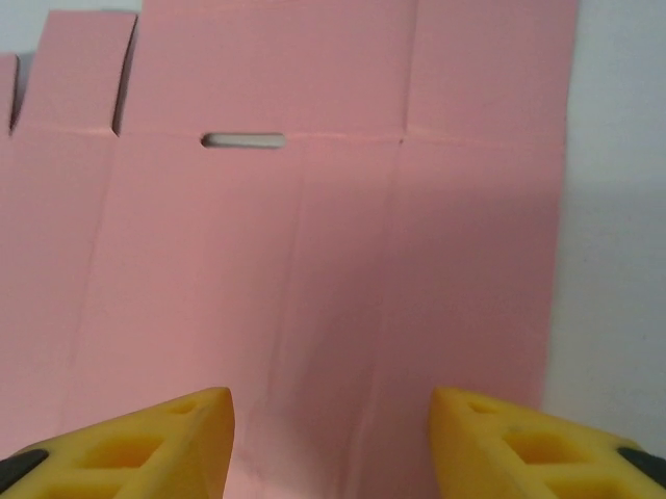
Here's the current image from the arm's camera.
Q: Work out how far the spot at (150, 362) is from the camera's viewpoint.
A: 125 mm
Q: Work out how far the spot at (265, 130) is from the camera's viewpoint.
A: 122 mm
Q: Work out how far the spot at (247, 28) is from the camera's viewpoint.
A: 131 mm
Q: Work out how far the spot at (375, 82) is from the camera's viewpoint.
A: 111 mm
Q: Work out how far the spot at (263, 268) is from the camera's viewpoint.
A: 115 mm
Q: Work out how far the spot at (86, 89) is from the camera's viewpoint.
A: 155 mm
